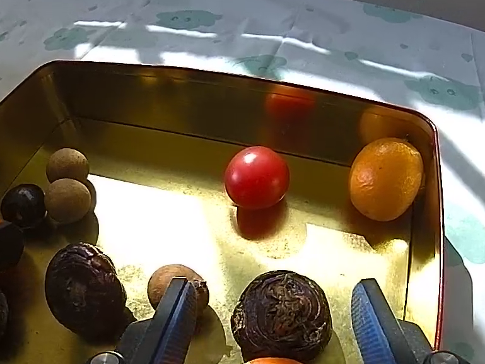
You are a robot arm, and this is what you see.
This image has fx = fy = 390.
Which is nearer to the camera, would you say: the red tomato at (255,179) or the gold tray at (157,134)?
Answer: red tomato
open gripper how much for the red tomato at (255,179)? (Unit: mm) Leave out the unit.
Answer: 31
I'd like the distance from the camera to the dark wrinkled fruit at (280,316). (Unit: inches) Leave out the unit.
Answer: 5.3
